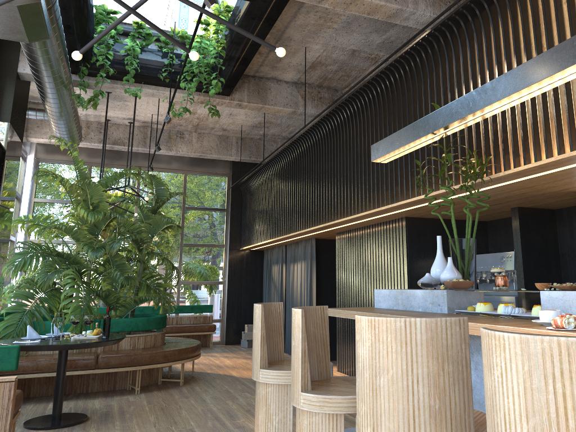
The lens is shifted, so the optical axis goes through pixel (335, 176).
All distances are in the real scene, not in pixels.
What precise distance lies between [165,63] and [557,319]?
6.16 m

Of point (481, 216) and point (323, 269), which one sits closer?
point (481, 216)

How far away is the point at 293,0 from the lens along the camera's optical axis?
5761 mm

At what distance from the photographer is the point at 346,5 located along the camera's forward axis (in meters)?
5.00

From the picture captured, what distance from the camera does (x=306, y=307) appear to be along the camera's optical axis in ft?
9.42

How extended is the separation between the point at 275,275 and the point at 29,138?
5.36m

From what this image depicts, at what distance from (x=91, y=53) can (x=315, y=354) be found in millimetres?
5168

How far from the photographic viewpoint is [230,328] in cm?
1078

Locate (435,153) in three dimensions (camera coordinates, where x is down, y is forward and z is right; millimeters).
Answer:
(-206, 4631, 927)

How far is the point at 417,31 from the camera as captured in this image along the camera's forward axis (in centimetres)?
647

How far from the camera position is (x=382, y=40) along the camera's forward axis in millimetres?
6705

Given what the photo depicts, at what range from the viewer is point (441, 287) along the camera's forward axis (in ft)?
11.2

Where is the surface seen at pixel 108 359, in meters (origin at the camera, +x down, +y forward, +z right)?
(2.10, 5.72, -2.59)

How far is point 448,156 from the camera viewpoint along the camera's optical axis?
3.73m

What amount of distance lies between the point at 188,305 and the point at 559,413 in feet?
34.6

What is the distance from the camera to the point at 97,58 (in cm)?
636

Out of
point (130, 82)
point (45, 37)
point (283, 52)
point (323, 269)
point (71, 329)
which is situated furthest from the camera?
point (323, 269)

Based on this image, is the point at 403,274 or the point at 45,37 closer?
the point at 45,37

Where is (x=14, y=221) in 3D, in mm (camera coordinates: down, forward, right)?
(659, 7177, -4609)

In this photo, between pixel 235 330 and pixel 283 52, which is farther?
pixel 235 330

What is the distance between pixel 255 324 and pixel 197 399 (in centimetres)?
291

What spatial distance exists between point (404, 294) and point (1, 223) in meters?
5.42

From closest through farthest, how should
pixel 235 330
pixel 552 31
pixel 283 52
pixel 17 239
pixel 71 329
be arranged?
pixel 283 52 → pixel 552 31 → pixel 71 329 → pixel 17 239 → pixel 235 330
